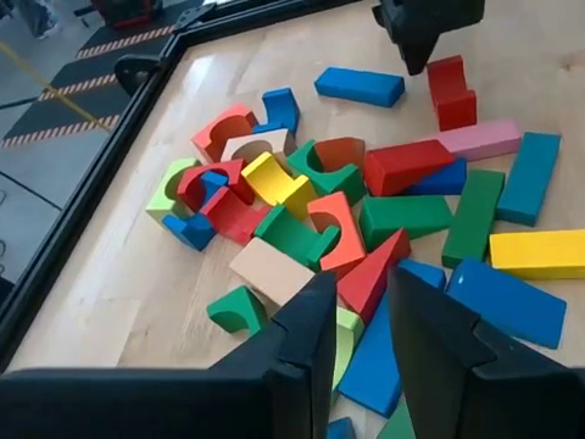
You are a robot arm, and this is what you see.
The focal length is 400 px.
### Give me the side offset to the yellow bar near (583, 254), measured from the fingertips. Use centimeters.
To line the gripper up with the yellow bar near (583, 254), it needs to move 13 cm right.

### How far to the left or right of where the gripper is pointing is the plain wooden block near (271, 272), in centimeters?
The left/right gap between the gripper fingers and the plain wooden block near (271, 272) measures 5 cm left.

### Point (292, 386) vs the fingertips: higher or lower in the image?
Point (292, 386) is lower in the image.

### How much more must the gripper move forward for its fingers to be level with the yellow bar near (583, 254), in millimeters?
Only counting the approach direction, the yellow bar near (583, 254) is forward of the fingertip plane by 105 mm.

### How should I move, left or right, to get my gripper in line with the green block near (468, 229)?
Relative to the end effector, the green block near (468, 229) falls on the right.

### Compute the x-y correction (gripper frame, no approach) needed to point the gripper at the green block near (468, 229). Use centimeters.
Aligning the claw with the green block near (468, 229) in the gripper's own frame takes 8 cm right and 3 cm down.

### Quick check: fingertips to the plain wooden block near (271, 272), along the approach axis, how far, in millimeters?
Looking down the gripper's axis, the fingertips are behind the plain wooden block near (271, 272) by 136 mm.

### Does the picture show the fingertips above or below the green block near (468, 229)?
The fingertips appear below the green block near (468, 229) in the picture.

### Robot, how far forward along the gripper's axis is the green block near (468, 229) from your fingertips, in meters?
Only counting the approach direction, the green block near (468, 229) is forward of the fingertip plane by 0.14 m.

